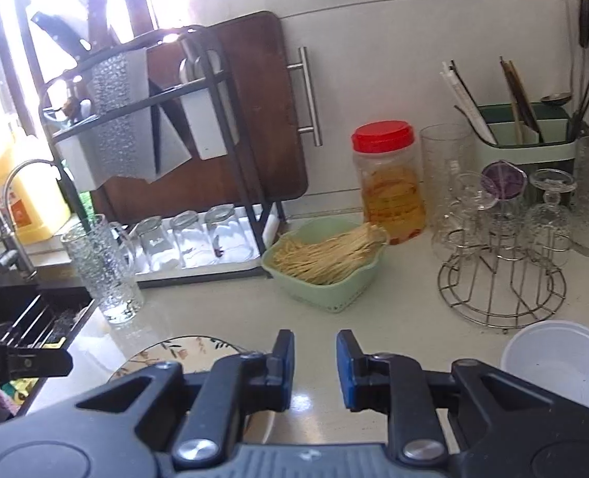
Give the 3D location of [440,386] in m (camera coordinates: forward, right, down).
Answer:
(0.081, 0.034, 0.035)

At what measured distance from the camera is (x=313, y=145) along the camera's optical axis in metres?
0.618

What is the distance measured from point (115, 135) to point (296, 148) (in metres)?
0.266

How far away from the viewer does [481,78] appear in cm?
50.5

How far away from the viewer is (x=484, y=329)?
0.381 m

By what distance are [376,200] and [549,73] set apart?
14.30 inches

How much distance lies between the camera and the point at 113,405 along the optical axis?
0.230 ft

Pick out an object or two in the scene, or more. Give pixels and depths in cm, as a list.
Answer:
- translucent white bowl [561, 359]: 30.9 cm

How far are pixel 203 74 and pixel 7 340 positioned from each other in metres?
0.660

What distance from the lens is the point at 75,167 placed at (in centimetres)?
51.3

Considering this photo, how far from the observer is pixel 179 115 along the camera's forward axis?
47.7 centimetres

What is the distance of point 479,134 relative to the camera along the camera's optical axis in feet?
1.552

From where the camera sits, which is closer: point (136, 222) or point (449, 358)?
point (449, 358)

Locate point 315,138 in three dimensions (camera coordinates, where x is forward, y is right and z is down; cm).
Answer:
(55.3, 3.0, -14.8)

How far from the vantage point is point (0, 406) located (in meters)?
0.440

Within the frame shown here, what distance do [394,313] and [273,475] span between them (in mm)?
415

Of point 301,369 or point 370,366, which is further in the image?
point 301,369

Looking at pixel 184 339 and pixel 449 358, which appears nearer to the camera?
pixel 449 358
